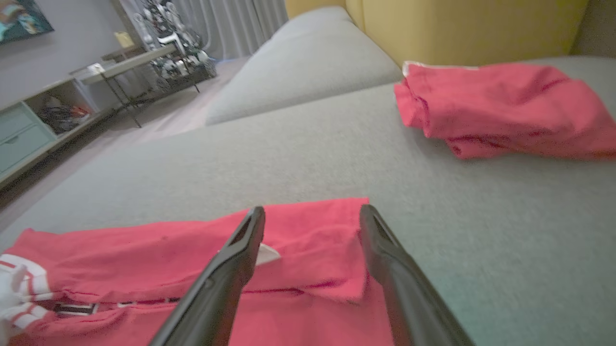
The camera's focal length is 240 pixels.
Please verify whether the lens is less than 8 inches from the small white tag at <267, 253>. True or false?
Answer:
true
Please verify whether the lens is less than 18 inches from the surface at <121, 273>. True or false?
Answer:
true
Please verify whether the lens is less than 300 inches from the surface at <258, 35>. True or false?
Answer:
true
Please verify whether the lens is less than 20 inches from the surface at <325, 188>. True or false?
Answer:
true
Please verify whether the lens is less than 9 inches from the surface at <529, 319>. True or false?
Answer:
true
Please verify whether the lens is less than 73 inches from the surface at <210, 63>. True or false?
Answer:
false
